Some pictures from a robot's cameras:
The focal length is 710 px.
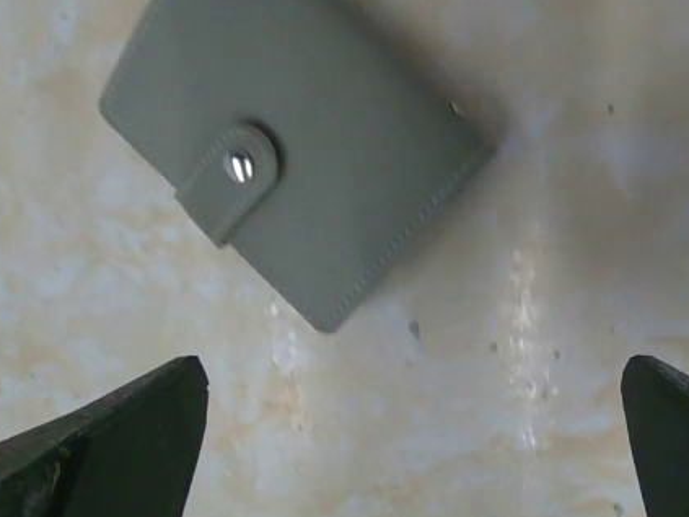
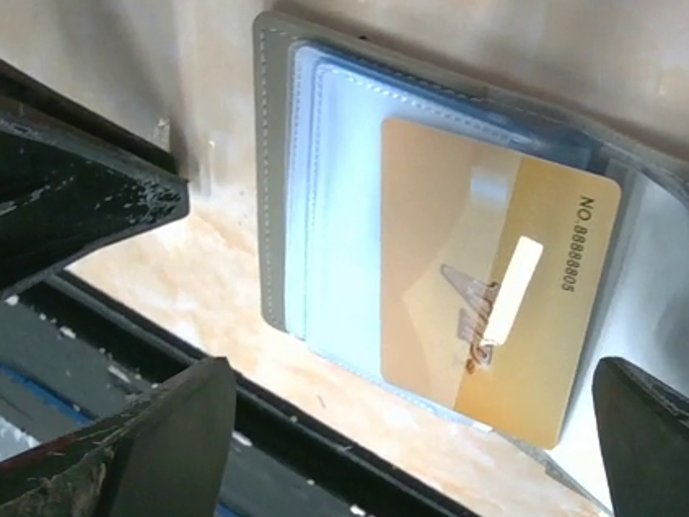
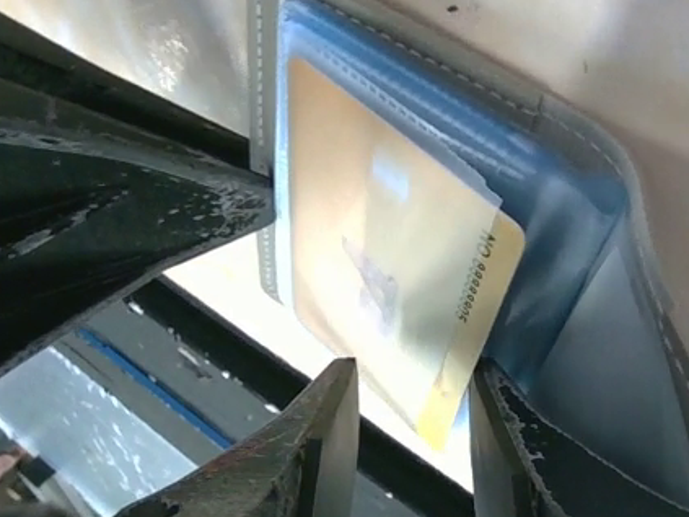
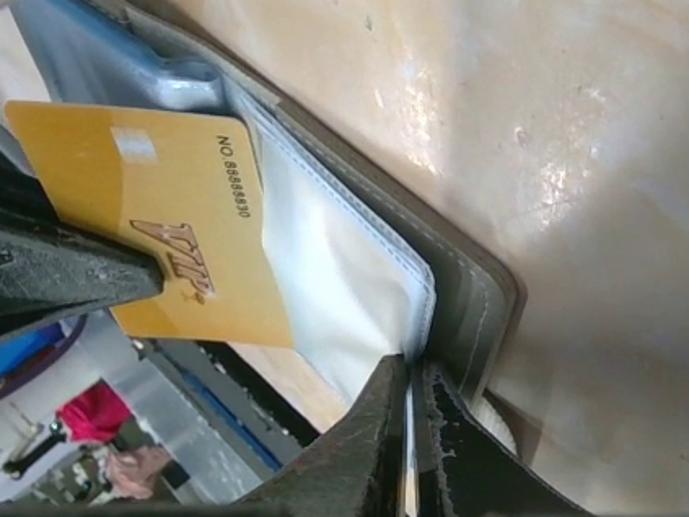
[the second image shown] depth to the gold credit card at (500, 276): 160 mm
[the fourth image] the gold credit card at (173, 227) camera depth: 177 mm
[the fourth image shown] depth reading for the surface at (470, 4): 86 mm
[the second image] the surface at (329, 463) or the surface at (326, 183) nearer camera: The surface at (326, 183)
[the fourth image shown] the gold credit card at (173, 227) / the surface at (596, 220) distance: 114 mm
